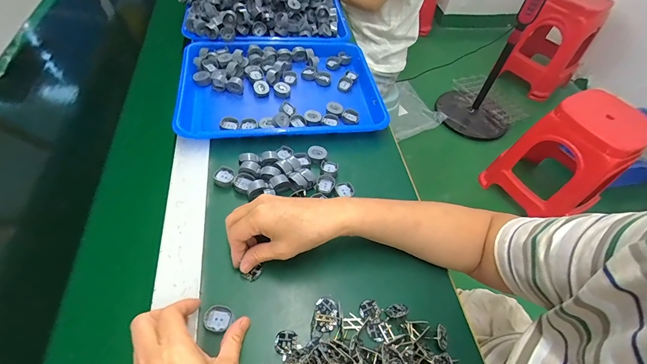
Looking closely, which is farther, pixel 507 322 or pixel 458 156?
pixel 458 156

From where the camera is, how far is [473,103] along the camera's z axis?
1648 mm

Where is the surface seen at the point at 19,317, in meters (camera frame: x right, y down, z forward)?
(-0.676, 0.300, 0.700)

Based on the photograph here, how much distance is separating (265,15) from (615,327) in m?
0.652

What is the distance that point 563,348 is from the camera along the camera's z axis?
0.275 metres

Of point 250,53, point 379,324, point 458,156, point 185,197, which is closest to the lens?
point 379,324

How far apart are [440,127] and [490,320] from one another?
1.214 metres

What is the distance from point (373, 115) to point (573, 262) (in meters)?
0.345

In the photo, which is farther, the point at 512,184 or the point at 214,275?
the point at 512,184

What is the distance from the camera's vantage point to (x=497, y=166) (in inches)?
51.87

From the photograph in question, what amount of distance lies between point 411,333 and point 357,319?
0.061m

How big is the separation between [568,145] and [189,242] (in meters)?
1.273

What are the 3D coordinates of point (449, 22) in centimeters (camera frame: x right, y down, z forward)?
(79.4, -100.4, 198.0)

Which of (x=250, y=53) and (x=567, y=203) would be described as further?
(x=567, y=203)

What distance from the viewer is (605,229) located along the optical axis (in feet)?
0.840

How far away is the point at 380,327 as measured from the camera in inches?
13.51

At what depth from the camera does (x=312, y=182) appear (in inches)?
17.14

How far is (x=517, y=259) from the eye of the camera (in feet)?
1.061

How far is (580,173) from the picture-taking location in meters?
1.078

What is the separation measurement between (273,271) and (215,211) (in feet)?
0.366

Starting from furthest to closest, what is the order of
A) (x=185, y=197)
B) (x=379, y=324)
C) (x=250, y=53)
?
(x=250, y=53) > (x=185, y=197) > (x=379, y=324)

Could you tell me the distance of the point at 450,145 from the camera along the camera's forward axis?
150.9 cm

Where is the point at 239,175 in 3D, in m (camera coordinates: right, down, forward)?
(-0.116, -0.009, 0.434)
